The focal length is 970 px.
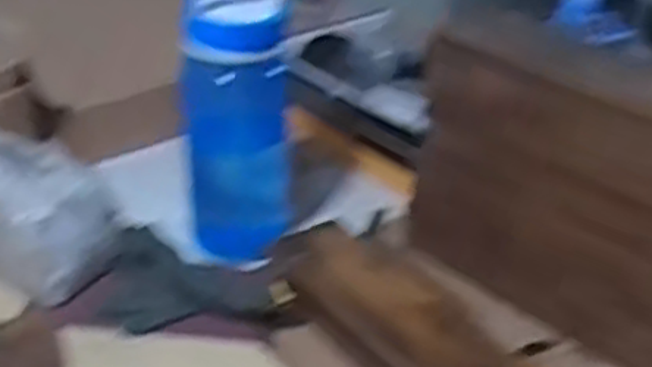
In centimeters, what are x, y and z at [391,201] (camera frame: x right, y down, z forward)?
(7.3, 2.1, 108.4)

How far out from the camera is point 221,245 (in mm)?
988

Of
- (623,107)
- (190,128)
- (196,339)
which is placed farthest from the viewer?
(190,128)

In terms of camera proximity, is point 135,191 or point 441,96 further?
point 135,191

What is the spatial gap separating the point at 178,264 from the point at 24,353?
155mm

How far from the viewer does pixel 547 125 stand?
81.9 cm

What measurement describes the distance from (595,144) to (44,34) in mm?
845

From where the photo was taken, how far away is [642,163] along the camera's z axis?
2.504ft

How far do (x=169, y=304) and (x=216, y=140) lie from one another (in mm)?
165

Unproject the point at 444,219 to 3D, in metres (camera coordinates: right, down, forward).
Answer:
(0.117, 0.036, 0.966)

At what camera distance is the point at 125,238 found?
36.58 inches

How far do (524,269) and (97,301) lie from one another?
1.276ft

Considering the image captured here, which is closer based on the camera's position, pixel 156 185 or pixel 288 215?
pixel 288 215

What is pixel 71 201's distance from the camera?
869 millimetres

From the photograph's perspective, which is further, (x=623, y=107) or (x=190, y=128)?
(x=190, y=128)

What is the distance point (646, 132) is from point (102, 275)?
1.647 ft

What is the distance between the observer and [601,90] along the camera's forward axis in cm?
76.4

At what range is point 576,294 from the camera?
0.838 m

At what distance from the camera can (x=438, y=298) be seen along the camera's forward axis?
0.853 meters

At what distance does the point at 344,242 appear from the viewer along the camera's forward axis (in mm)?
899

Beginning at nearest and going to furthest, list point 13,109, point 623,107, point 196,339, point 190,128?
point 623,107, point 196,339, point 190,128, point 13,109

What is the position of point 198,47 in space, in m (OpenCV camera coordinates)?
(-0.115, -0.123, 0.880)

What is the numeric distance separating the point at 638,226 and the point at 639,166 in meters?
0.051
